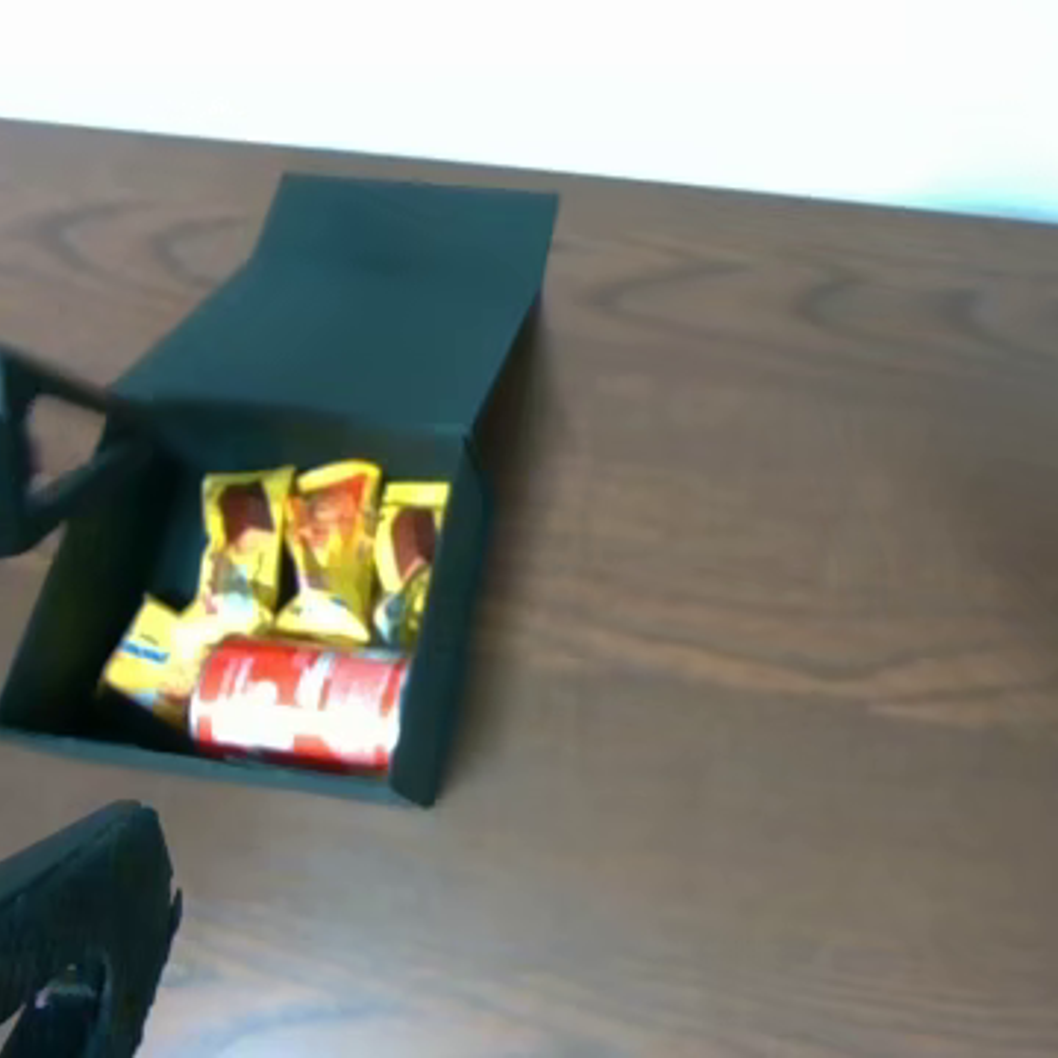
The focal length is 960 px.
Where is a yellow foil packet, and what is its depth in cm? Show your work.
Position in the image: (333, 498)
Edges: (290, 548), (369, 553)
Size in the image = √((369 − 290)² + (553 − 548)²) = 79 px
Physical size ≈ 4.2 cm
Distance = focal length × physical size / size in the image = 960 × 4.2 / 79 = 51.0 cm
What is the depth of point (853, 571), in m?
0.539
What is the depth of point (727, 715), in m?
0.508
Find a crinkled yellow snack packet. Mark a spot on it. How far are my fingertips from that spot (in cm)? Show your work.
Where the fingertips would meet: at (612, 874), depth ≈ 9.5 cm
Crinkled yellow snack packet: at (242, 559), depth ≈ 51.3 cm
Forward = object depth − fingertip depth = 51.3 − 9.5 = 41.8 cm
Right of the fingertips ≈ -20.0 cm
Down from the fingertips ≈ -1.5 cm
Distance = √(forward² + right² + down²) = √(41.8² + (-20.0)² + (-1.5)²) = 46.4 cm
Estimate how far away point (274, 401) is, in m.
0.507
